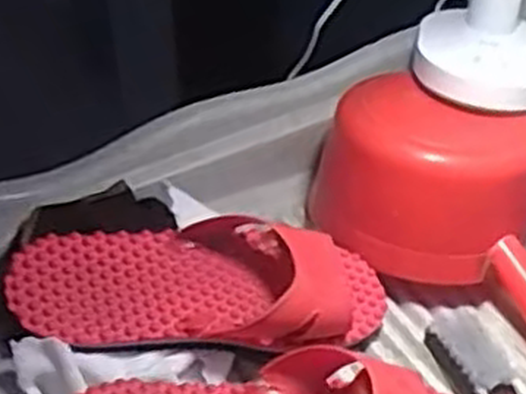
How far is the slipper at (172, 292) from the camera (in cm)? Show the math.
Edges: (4, 280), (381, 285)
Physical size across the view ≈ 26.2 cm
Size in the image = sqrt((381 - 4)^2 + (285 - 280)^2) = 377 px
Focal length ≈ 910 px
Depth = focal length * physical size / size in the image = 910 * 26.2 / 377 = 63.2 cm
